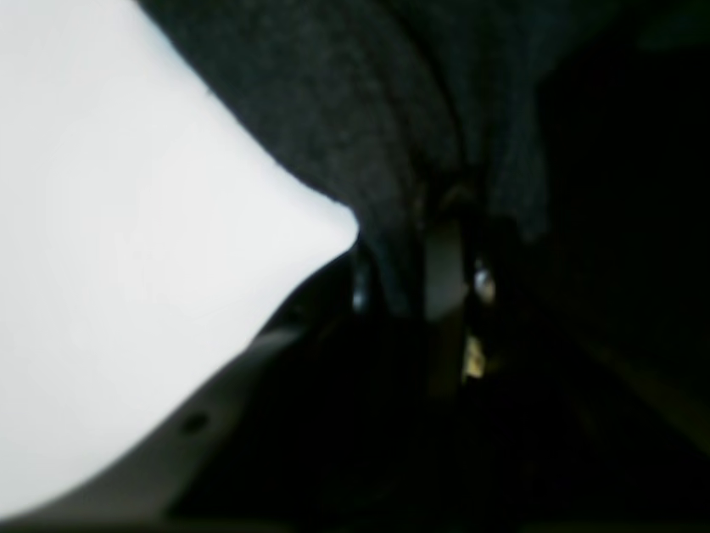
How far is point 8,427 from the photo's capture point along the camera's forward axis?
0.193 m

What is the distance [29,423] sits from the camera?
0.626ft

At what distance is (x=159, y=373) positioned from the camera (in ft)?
0.566

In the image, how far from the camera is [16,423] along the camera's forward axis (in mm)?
192

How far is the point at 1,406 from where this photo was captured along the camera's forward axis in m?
0.190

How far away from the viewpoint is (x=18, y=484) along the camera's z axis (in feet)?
0.670

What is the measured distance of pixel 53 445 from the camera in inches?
7.60

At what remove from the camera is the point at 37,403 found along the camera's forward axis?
0.187 m
